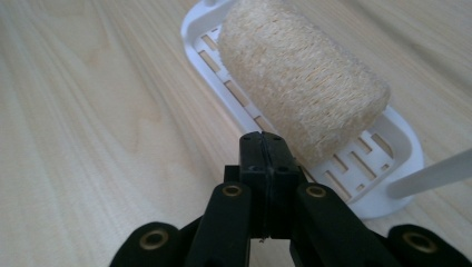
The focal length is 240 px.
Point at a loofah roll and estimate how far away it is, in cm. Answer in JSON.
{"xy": [315, 91], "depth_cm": 10.3}
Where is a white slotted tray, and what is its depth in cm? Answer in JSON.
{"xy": [381, 158], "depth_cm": 12.9}
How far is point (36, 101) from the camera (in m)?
0.161
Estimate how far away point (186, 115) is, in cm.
15.0
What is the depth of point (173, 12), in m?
0.185
